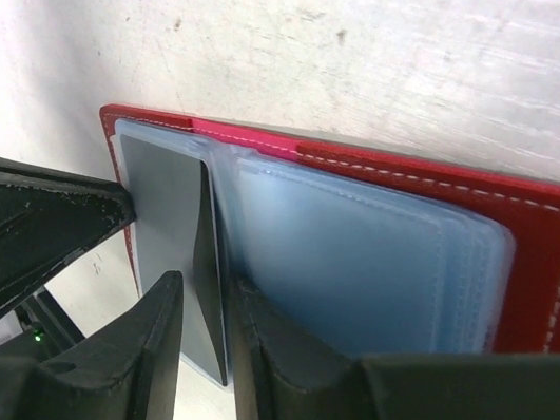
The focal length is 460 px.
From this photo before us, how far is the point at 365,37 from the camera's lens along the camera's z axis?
92mm

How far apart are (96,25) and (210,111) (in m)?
0.064

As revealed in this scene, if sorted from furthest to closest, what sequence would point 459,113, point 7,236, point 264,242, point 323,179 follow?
point 7,236
point 264,242
point 323,179
point 459,113

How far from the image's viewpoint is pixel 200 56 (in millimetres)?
126

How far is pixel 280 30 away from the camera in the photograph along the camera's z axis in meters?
0.105

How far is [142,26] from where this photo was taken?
0.455 feet

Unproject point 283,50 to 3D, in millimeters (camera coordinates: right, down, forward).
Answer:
(0, -36, 106)

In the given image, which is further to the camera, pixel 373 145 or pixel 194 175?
pixel 194 175

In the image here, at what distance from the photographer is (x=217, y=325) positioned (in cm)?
15.5

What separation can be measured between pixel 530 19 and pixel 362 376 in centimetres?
6.4

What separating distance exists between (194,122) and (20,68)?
0.488 feet

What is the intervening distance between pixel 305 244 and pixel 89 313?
9.87 inches

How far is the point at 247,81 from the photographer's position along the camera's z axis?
11.8 centimetres

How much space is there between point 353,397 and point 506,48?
64 mm

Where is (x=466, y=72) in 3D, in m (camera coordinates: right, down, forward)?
(0.031, -0.023, 0.082)

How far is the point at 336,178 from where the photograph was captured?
10.5cm

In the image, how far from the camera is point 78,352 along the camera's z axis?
76 mm

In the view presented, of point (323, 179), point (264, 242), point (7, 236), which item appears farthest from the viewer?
point (7, 236)

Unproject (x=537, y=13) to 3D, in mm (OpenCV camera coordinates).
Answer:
(37, -28, 73)

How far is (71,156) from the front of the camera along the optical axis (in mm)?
221

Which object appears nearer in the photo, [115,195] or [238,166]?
[238,166]

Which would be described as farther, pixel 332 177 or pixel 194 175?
pixel 194 175

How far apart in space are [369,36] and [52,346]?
1.363ft
